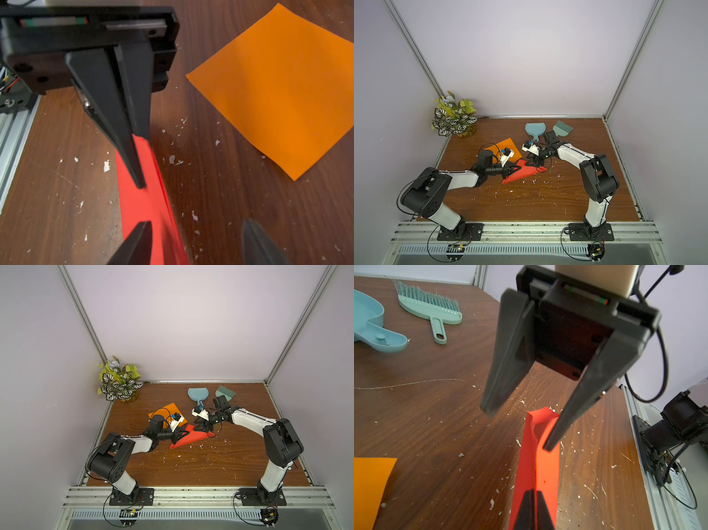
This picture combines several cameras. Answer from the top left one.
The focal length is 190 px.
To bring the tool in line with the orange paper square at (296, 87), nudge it right.
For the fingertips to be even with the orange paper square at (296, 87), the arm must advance 17 cm.
